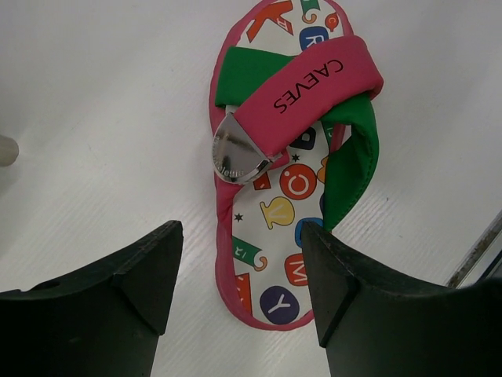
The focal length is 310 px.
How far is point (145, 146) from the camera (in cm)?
25.3
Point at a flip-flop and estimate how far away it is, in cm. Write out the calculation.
Pixel: (300, 78)
Opposite edges: (214, 165), (375, 165)
Size in pixels = 375 - 214 = 161 px
Physical size ~ 9.7 cm
Depth = focal length * physical size / size in pixels = 310 * 9.7 / 161 = 18.7 cm
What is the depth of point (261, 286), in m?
0.207
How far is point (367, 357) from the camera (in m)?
0.070
